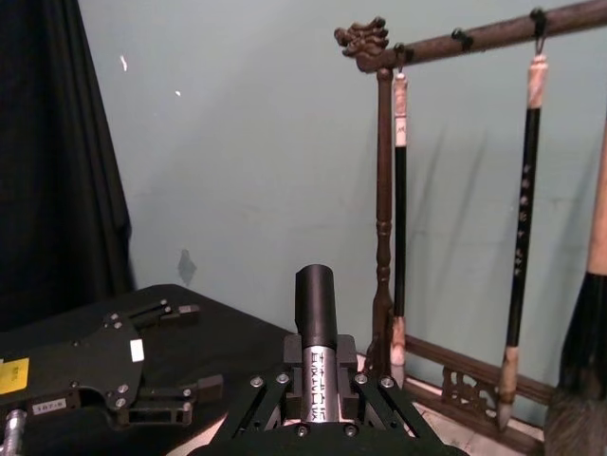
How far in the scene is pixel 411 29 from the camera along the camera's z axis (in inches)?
14.82

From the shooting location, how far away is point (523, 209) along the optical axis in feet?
0.77

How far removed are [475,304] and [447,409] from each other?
4.89 inches

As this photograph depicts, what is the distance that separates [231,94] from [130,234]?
1.666 feet

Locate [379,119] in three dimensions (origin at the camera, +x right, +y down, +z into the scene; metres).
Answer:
(0.060, -0.088, 0.297)

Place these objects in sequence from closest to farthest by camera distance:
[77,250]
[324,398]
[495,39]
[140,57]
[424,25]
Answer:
[324,398] → [495,39] → [424,25] → [140,57] → [77,250]

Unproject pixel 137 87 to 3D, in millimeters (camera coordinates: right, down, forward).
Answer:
(-339, -286, 749)

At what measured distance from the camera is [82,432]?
36.6 centimetres

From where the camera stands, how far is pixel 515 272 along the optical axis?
0.801 feet

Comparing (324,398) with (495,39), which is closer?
(324,398)

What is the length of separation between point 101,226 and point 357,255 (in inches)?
25.67

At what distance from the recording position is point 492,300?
0.38 metres

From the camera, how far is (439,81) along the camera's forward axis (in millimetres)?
374

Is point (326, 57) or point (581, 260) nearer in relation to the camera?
point (581, 260)

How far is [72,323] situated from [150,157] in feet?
1.14

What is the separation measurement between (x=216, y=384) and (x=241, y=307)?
0.40m

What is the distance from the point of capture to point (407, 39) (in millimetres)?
381

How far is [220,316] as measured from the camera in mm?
599

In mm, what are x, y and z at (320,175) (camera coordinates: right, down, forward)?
(20, -71, 492)

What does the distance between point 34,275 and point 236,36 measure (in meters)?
0.70

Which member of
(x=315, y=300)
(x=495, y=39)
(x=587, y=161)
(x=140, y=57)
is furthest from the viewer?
(x=140, y=57)

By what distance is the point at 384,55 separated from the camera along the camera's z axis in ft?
0.93

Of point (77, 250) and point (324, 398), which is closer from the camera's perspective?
point (324, 398)
